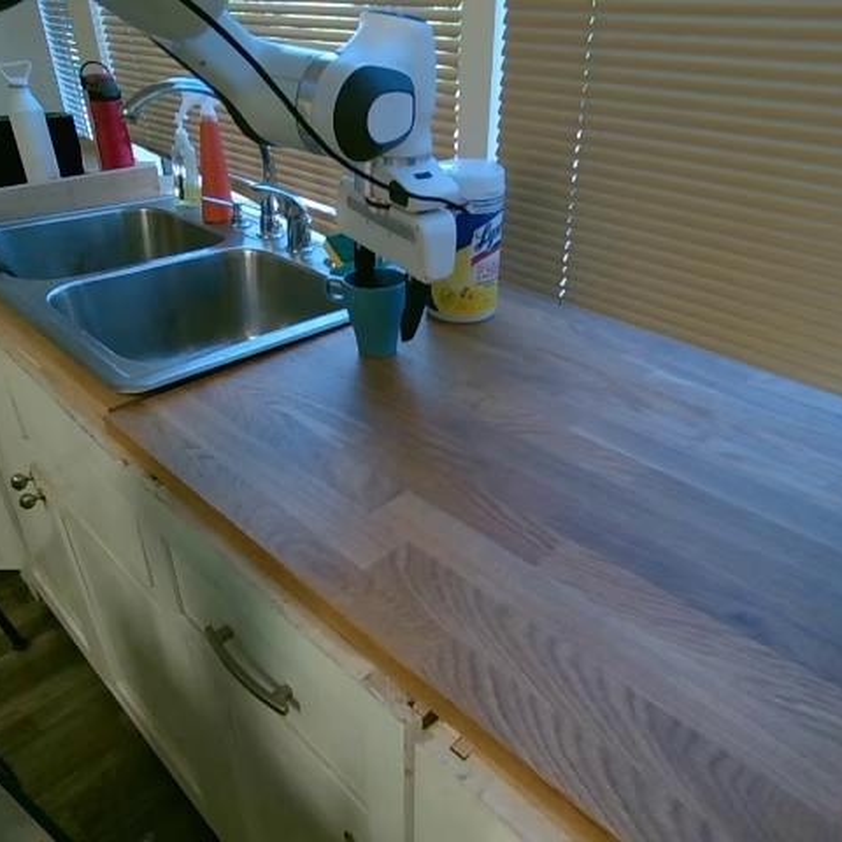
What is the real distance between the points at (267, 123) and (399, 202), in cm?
15.0
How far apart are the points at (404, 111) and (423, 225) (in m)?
0.111
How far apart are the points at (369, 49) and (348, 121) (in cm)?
7.3
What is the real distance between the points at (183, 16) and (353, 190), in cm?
36.7
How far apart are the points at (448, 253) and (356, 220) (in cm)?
15.2
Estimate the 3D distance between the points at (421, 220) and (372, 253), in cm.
15.4
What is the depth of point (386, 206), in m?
0.761
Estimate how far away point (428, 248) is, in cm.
72.6
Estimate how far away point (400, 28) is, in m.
0.649
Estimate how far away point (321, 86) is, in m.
0.616
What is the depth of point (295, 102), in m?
0.635
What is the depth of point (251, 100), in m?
0.660
